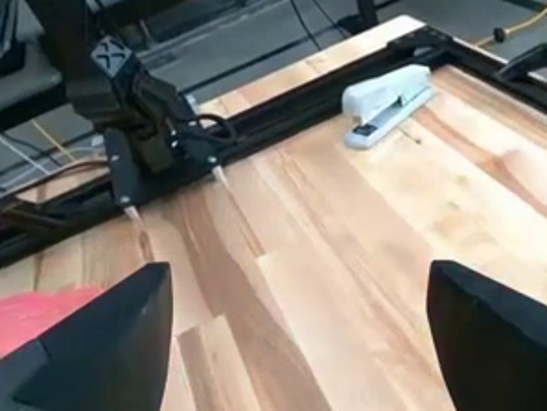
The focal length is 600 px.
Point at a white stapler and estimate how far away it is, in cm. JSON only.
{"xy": [380, 100], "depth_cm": 64.6}
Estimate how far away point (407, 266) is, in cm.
48.5
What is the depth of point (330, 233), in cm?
54.8
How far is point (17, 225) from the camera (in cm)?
66.8
